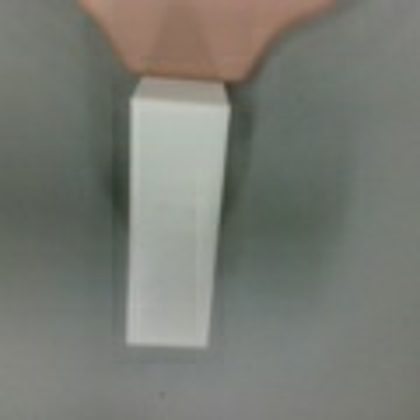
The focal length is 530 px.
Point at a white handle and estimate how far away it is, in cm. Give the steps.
Location: (173, 215)
Edge pixels: (132, 211), (219, 215)
Size in pixels = √((219 − 132)² + (215 − 211)²) = 87 px
Actual size ≈ 1.8 cm
Depth = focal length × actual size / size in pixels = 530 × 1.8 / 87 = 11.0 cm
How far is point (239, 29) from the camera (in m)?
0.122
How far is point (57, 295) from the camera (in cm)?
16.5
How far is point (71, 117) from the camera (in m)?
0.145
